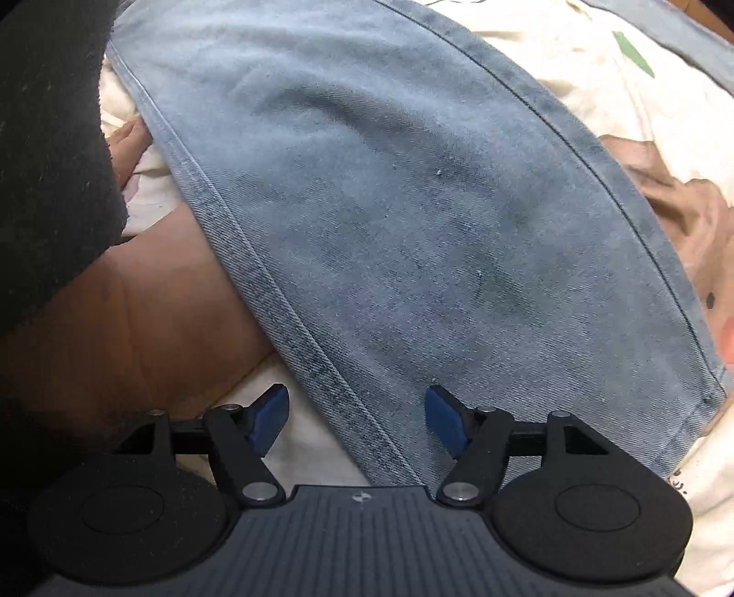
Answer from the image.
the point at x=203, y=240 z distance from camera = 18 centimetres
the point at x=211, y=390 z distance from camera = 17 centimetres
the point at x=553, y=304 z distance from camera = 15 centimetres
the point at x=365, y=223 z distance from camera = 18 centimetres
